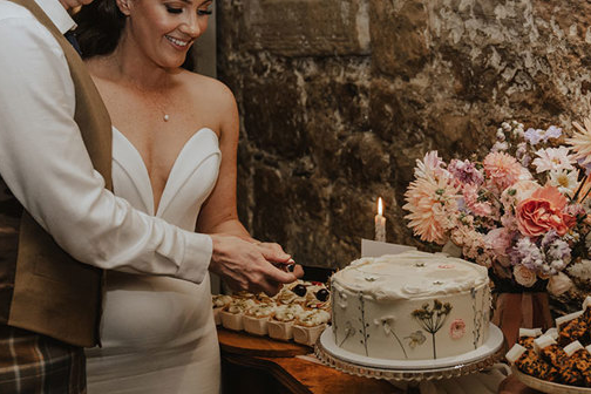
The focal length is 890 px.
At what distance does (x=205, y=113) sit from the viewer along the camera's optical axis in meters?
2.74

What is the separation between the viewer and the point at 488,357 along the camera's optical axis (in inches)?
72.3

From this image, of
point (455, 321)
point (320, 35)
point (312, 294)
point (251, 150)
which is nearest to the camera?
point (455, 321)

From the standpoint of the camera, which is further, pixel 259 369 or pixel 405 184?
pixel 405 184

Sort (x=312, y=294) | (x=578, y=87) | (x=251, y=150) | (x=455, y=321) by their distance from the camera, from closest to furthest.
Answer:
(x=455, y=321), (x=578, y=87), (x=312, y=294), (x=251, y=150)

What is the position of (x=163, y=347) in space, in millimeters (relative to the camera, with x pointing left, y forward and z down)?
(355, 2487, 408)

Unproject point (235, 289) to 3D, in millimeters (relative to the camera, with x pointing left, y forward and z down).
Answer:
(184, 2805, 284)

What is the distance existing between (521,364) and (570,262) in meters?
0.26

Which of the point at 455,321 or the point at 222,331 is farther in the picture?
the point at 222,331

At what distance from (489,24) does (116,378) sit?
1.44 meters

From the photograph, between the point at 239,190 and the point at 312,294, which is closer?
the point at 312,294

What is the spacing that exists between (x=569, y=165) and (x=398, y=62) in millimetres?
1184

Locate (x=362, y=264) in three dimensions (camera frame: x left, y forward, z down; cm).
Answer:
(-16, 208, 16)

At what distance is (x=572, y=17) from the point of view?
7.31 ft

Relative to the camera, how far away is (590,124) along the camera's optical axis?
188 centimetres

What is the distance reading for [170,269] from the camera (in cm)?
203

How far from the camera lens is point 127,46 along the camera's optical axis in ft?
8.71

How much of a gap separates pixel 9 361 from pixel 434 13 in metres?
1.65

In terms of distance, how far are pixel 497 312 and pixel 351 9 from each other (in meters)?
1.51

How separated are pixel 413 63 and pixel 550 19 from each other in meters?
0.67

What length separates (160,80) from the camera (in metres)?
2.69

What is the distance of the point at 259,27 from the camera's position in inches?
156

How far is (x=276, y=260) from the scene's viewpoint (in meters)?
2.31
